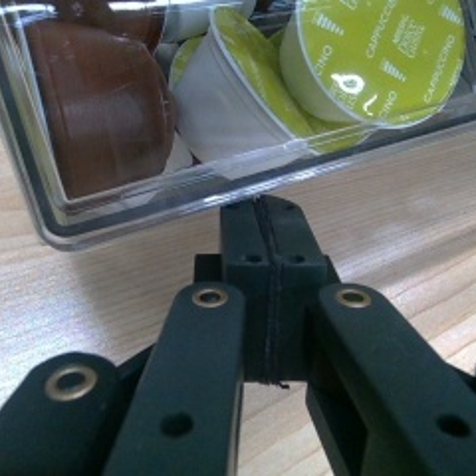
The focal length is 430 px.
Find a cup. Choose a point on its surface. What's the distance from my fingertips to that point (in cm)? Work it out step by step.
Where the fingertips would meet: at (266, 245), depth ≈ 11.2 cm
Cup: at (371, 54), depth ≈ 11.3 cm
Ahead = object depth - fingertip depth = 11.3 - 11.2 = 0.1 cm
Right of the fingertips ≈ 2.8 cm
Down from the fingertips ≈ -5.0 cm
Straight-line distance = √(ahead² + right² + down²) = √(0.1² + 2.8² + (-5.0)²) = 5.7 cm
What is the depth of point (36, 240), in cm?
16.4
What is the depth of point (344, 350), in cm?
6.6
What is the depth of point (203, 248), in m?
0.17
